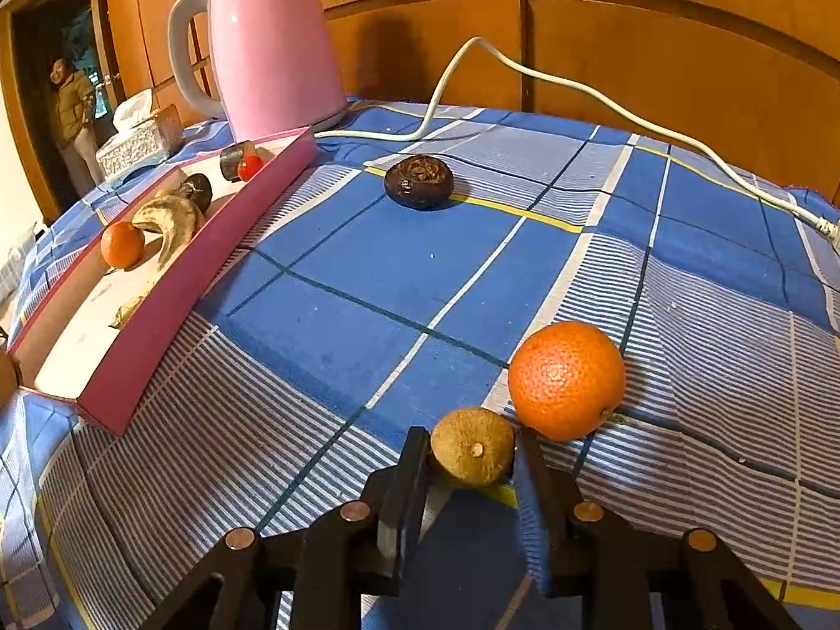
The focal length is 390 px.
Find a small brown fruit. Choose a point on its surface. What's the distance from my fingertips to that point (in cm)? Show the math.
Where the fingertips would meet: pixel (474, 442), depth: about 12.9 cm
Small brown fruit: pixel (473, 440), depth: about 10.7 cm
Ahead = object depth - fingertip depth = 10.7 - 12.9 = -2.2 cm
Right of the fingertips: about -0.1 cm
Down from the fingertips: about -0.7 cm
Straight-line distance = sqrt(ahead^2 + right^2 + down^2) = sqrt((-2.2)^2 + (-0.1)^2 + (-0.7)^2) = 2.3 cm
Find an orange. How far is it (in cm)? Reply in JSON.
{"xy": [566, 372], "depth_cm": 10.6}
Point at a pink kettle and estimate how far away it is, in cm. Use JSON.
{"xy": [268, 37], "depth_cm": 25.5}
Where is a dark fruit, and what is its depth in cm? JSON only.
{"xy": [421, 181], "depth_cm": 21.8}
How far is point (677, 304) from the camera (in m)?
0.168
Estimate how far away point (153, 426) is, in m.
0.121
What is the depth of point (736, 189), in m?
0.257
